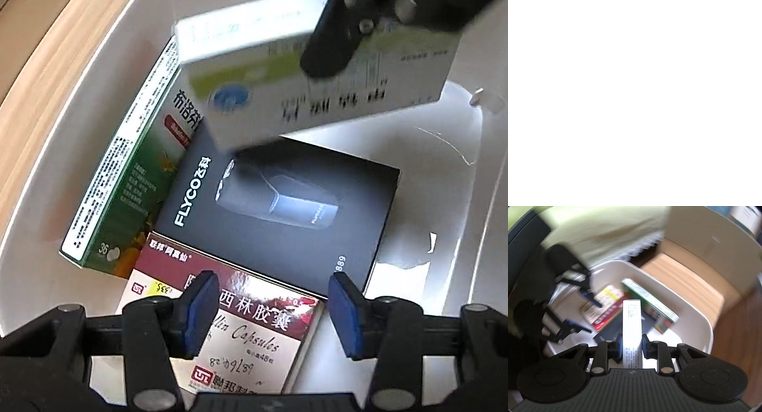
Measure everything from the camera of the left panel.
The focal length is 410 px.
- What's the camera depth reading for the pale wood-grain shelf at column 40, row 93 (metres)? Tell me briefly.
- Close to 0.363 m.
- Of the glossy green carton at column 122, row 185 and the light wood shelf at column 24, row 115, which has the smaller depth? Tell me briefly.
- It's the glossy green carton.
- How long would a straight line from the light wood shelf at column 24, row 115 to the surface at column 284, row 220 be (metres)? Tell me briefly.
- approx 0.310 m
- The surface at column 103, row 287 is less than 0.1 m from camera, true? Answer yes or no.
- no
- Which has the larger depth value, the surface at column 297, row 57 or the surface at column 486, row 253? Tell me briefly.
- Probably the surface at column 486, row 253.
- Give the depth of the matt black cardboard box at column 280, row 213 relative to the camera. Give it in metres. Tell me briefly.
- The matt black cardboard box at column 280, row 213 sits about 0.210 m away.
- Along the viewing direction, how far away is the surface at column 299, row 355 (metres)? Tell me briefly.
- That's 0.188 m.
